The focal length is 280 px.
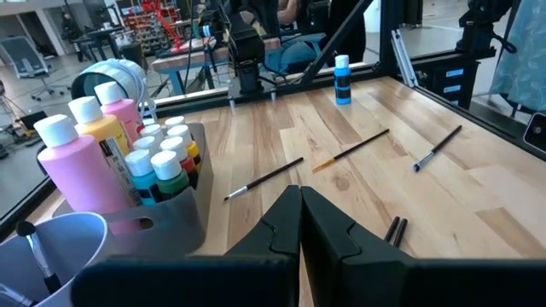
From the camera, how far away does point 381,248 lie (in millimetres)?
61

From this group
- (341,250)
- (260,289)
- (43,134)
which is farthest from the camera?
(43,134)

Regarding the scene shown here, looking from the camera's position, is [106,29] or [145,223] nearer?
[145,223]

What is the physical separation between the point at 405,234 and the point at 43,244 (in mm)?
305

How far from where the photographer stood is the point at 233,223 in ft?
1.11

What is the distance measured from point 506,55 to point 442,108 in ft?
7.04

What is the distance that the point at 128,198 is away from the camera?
314 mm

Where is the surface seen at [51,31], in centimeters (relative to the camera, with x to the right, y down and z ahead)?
(-350.8, -194.9, 429.6)

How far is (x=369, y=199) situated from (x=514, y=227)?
13.9 cm

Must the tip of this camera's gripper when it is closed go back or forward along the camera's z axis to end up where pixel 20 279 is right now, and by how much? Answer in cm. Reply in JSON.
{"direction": "forward", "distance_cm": 6.0}

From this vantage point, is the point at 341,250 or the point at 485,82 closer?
the point at 341,250

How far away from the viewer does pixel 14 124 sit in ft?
11.52

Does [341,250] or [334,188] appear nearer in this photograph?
[341,250]

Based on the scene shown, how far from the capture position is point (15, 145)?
3281 millimetres

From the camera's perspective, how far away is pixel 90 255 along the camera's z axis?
0.19 m

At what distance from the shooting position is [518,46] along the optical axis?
1909 mm

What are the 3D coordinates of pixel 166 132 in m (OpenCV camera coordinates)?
(-0.160, -0.035, 0.410)

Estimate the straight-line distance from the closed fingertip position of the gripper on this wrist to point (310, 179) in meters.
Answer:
0.28

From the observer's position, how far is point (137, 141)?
13.31 inches

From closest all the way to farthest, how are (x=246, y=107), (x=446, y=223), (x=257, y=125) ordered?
(x=446, y=223)
(x=257, y=125)
(x=246, y=107)

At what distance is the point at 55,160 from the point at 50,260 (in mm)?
104

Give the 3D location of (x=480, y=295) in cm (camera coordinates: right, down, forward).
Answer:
(2.7, 1.8, 3.6)

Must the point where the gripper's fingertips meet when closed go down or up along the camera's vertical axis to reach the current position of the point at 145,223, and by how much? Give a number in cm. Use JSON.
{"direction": "down", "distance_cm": 4.9}

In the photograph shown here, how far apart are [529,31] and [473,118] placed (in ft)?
6.76

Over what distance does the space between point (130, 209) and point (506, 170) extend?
16.99 inches

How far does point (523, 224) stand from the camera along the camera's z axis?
269mm

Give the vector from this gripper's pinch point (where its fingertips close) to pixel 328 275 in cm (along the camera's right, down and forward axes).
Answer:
(0.3, 1.1, -4.1)
